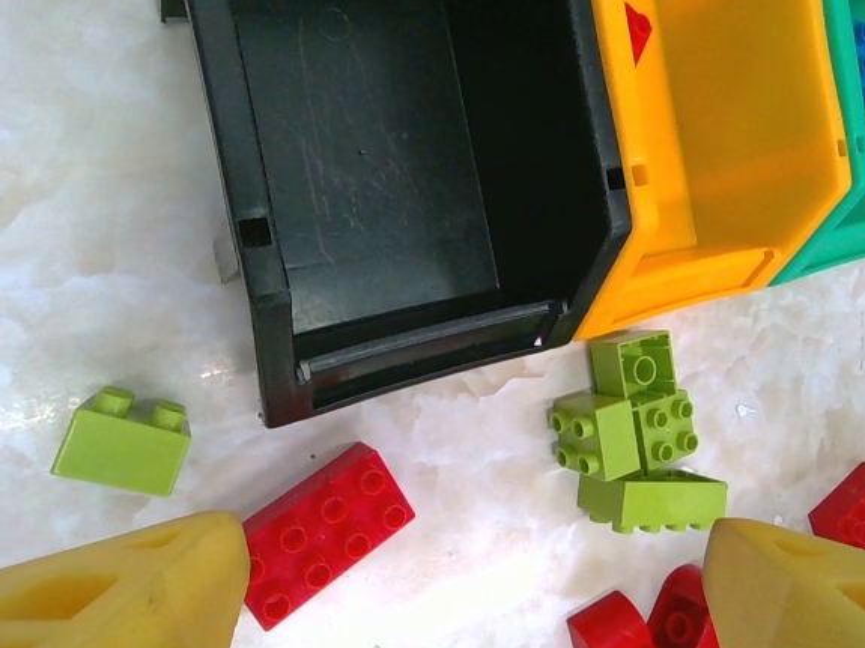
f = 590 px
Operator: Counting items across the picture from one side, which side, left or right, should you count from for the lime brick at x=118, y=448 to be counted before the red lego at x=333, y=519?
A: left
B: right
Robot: A
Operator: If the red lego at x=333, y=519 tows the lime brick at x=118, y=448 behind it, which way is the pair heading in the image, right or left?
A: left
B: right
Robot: B
